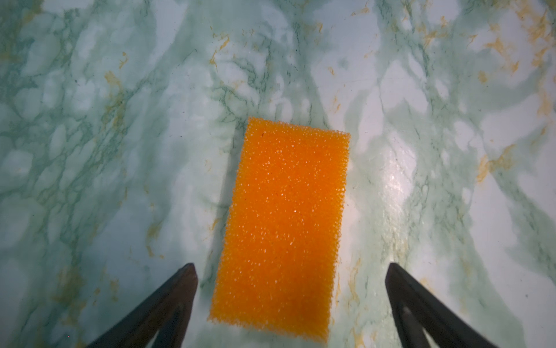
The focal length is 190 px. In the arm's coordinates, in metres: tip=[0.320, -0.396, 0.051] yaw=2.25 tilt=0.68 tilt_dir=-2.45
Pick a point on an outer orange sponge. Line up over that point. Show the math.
Outer orange sponge: at (275, 277)
Going straight down, the gripper lands at: (289, 261)
Error right in the picture ≈ -0.008 m
Error up in the picture ≈ -0.009 m
Picture right, in the arm's axes = (cos(yaw), sin(yaw)) = (cos(2.25), sin(2.25)) = (-0.628, 0.778)
Picture up, in the arm's axes = (-sin(yaw), cos(yaw)) = (-0.778, -0.628)
Move = error right × picture right + error up × picture up = -0.008 × (-0.628, 0.778) + (-0.009) × (-0.778, -0.628) = (0.012, -0.001) m
Goal = tip + move = (0.320, -0.396) + (0.012, -0.001) = (0.332, -0.397) m
Length of the move = √(0.012² + (-0.001)²) = 0.012 m
Lined up to begin with (within 0.02 m)? 0.012 < 0.02, so yes
